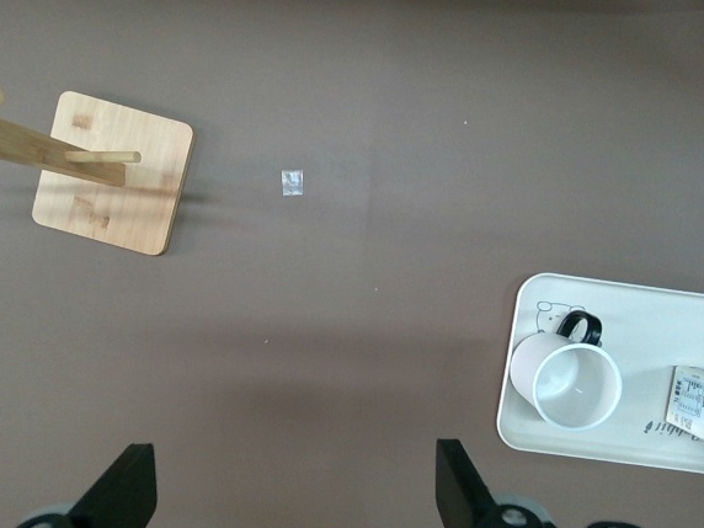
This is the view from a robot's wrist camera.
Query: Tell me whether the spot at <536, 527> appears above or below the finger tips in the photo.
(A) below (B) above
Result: A
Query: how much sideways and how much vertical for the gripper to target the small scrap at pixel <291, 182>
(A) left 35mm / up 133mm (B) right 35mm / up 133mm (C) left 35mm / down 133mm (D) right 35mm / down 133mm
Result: A
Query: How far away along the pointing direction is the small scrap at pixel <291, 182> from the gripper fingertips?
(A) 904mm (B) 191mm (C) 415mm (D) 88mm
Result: C
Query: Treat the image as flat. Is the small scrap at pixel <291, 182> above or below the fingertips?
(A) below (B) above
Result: B
